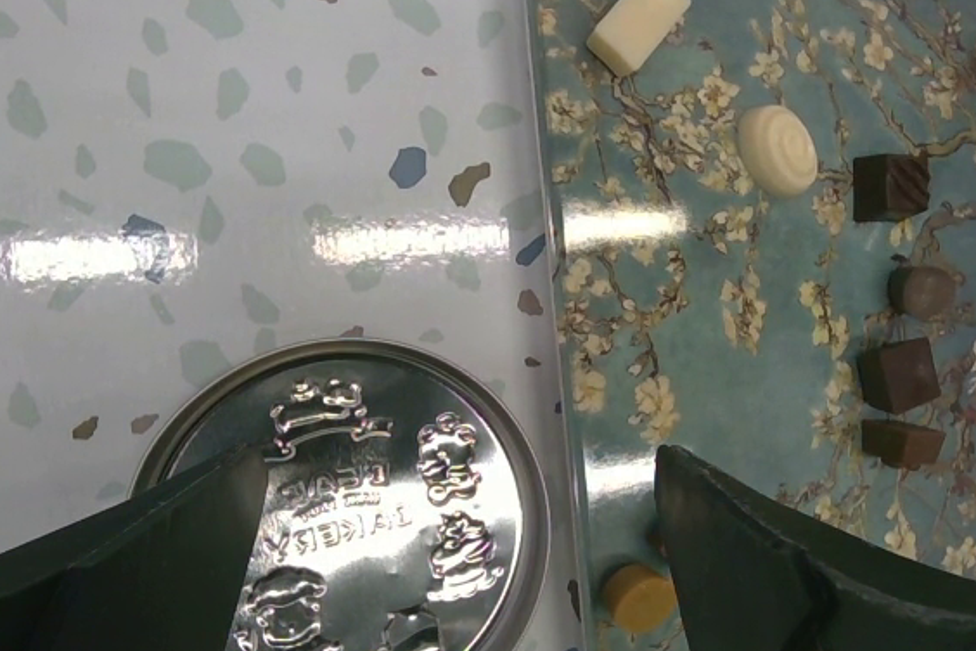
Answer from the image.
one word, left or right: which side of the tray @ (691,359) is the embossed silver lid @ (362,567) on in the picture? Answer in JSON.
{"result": "left"}
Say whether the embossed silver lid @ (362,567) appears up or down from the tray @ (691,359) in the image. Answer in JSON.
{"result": "down"}
